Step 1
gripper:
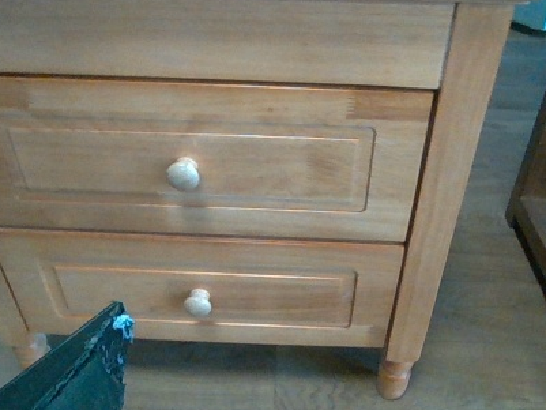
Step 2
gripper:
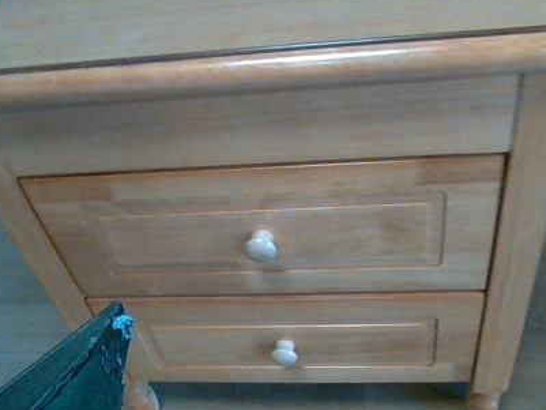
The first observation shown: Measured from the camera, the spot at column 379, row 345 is 0.56 metres away.
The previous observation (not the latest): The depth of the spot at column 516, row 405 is 0.62 metres.
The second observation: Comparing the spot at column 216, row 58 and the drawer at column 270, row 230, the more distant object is the drawer at column 270, row 230.
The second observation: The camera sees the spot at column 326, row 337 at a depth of 0.53 metres.
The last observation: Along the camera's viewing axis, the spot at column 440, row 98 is 0.34 metres out.
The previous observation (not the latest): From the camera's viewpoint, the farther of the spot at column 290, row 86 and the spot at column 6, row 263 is the spot at column 6, row 263.
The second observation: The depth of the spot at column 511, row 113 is 0.35 metres.
